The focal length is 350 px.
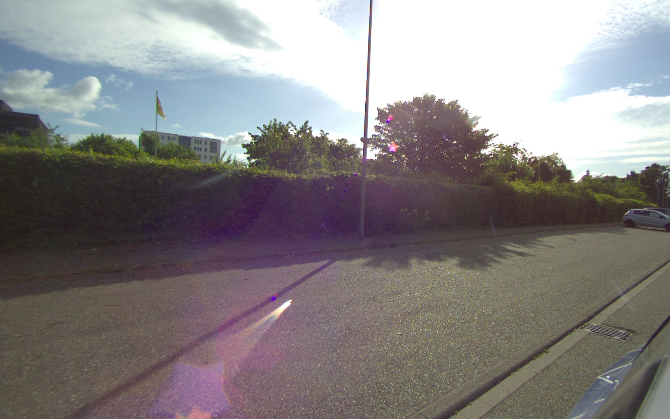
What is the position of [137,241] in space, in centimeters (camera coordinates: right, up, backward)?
(-418, -76, -749)

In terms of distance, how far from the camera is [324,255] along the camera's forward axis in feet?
27.3

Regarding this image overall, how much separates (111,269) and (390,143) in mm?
23437

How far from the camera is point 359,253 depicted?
346 inches

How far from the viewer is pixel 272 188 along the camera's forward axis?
373 inches

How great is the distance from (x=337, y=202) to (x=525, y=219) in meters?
14.2

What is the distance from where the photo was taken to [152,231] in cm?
778

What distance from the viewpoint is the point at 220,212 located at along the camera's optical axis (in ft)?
28.3

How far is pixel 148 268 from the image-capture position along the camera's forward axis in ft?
19.9

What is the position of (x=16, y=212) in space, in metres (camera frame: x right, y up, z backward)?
(-5.72, -0.12, -6.30)

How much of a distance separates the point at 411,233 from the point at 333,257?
5628 mm

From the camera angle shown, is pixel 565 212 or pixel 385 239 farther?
pixel 565 212

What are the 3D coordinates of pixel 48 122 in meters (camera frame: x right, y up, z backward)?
(-25.97, 7.35, -31.92)

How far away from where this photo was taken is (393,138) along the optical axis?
2587 cm

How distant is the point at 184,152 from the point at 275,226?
74.0 ft

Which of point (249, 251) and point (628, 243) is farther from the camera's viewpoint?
point (628, 243)

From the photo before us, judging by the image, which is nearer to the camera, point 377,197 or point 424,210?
point 377,197

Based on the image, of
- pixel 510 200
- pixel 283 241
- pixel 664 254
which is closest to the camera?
pixel 283 241

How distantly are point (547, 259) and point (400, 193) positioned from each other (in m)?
5.34

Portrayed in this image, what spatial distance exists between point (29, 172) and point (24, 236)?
3.67 feet

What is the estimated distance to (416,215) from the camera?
13394 mm

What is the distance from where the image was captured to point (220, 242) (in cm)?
855

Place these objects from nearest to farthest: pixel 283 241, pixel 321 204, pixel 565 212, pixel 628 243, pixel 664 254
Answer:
pixel 283 241
pixel 321 204
pixel 664 254
pixel 628 243
pixel 565 212
